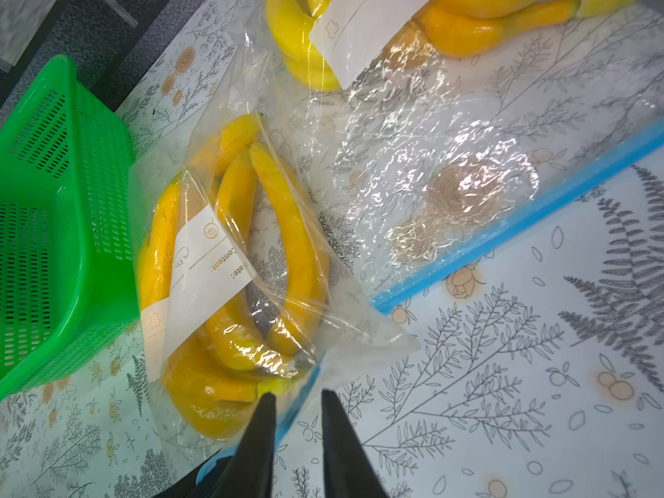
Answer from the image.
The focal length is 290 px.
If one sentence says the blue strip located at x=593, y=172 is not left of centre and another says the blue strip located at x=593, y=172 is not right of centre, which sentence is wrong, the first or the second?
the second

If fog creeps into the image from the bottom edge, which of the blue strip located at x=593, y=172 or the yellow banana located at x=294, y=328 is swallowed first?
the yellow banana

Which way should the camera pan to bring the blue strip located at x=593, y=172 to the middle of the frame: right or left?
right

